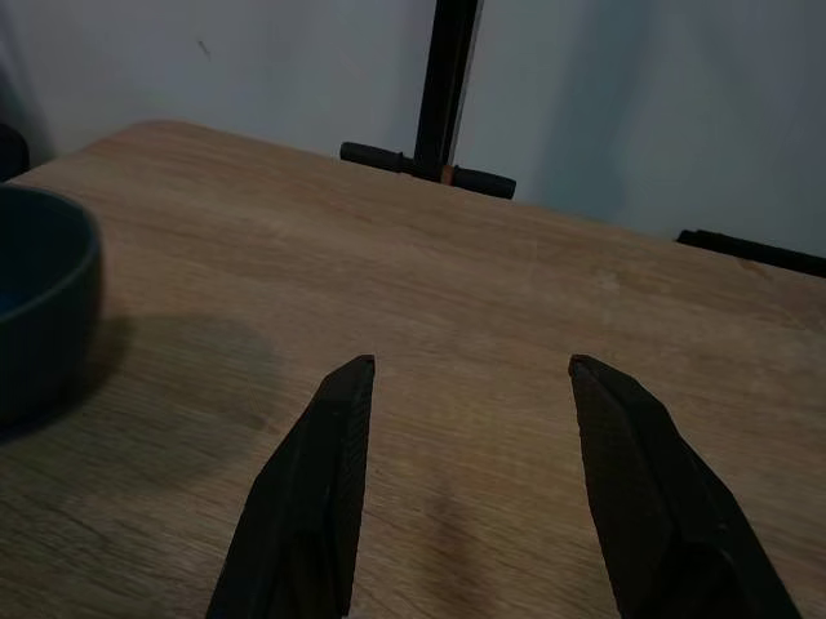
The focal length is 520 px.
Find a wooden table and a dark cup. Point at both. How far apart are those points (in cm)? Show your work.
Wooden table: at (516, 295), depth ≈ 30.1 cm
Dark cup: at (38, 310), depth ≈ 15.4 cm
Gap in the image plane ≈ 17.1 cm
Depth gap = 30.1 - 15.4 = 14.7 cm
Total distance = sqrt(gap in the image plane^2 + depth gap^2) = sqrt(17.1^2 + 14.7^2) = 22.5 cm
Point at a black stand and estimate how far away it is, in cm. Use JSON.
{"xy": [444, 92], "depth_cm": 70.9}
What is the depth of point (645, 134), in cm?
87.3
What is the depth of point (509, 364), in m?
0.252
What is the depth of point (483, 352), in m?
0.256
